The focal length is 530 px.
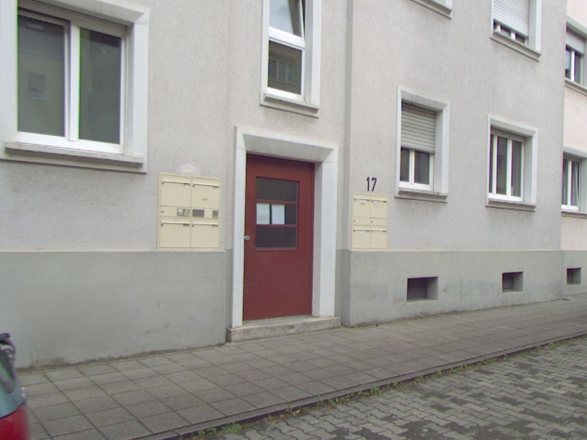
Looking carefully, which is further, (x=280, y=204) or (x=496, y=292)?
(x=496, y=292)

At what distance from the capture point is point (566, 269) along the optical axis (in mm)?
11695

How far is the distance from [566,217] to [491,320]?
18.5 ft

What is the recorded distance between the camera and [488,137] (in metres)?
9.89

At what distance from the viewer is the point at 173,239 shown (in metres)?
5.96

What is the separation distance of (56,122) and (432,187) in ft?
20.0

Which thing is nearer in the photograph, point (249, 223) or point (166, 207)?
point (166, 207)

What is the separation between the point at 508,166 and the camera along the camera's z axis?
10791mm

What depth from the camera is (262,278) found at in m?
7.08

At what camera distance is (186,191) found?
607 cm

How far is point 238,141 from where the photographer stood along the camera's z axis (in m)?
6.63

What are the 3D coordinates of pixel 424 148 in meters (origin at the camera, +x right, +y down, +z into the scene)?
(2.23, -1.16, 9.01)

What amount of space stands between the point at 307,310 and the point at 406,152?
10.6 ft

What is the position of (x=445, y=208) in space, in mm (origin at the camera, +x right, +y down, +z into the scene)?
(2625, -183, 9102)

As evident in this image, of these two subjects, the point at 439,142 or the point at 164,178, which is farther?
the point at 439,142

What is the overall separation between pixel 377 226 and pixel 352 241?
0.57 metres

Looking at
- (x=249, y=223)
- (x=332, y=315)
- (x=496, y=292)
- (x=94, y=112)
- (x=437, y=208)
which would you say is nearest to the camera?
(x=94, y=112)

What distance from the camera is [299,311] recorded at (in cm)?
746

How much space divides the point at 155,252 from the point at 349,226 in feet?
9.90

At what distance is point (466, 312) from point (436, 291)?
77cm

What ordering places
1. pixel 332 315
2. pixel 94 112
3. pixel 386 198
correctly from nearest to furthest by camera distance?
pixel 94 112 < pixel 332 315 < pixel 386 198

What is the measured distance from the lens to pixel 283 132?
23.2 ft

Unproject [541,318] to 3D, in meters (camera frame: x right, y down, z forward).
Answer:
(4.21, 1.61, 8.86)
